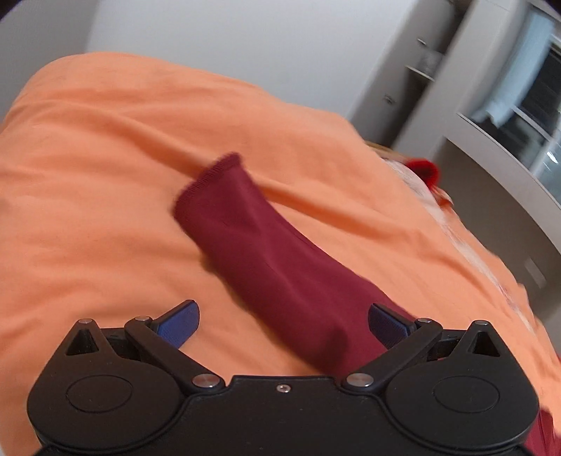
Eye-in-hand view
Of the point at (398, 230) and the point at (322, 382), the one in front from the camera's view is the point at (322, 382).
The distance from the camera to the point at (126, 236) is 5.7 in.
The camera sees the point at (322, 386) at a depth of 2.4 in.
By my estimate, the point at (450, 249) is 14.5 in from the camera.
The camera depth at the point at (421, 194) is 28.1 in.
From the viewpoint of this photo, the point at (326, 232) is 10.3 in away.
